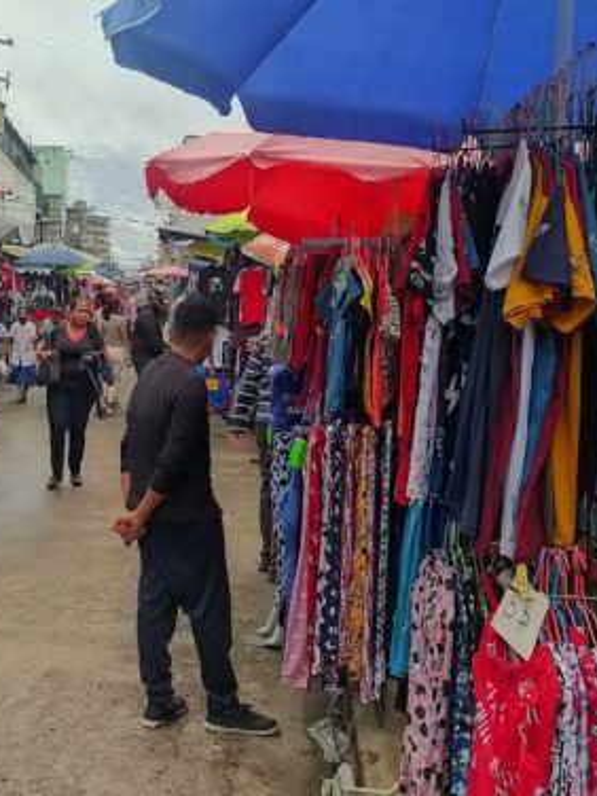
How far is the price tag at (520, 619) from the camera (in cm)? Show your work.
Edges: (541, 591), (514, 652)
Actual size ≈ 17.7 cm
Size in the image = sqrt((541 - 514)^2 + (652 - 591)^2) = 67 px
Focal length ≈ 1080 px
Distance from the camera = focal length * actual size / size in the image = 1080 * 17.7 / 67 = 285.3 cm
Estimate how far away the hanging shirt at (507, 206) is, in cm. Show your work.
Edges: (526, 140), (496, 290)
Actual size ≈ 40.0 cm
Size in the image = sqrt((526 - 496)^2 + (290 - 140)^2) = 153 px
Distance from the camera = focal length * actual size / size in the image = 1080 * 40.0 / 153 = 282.4 cm
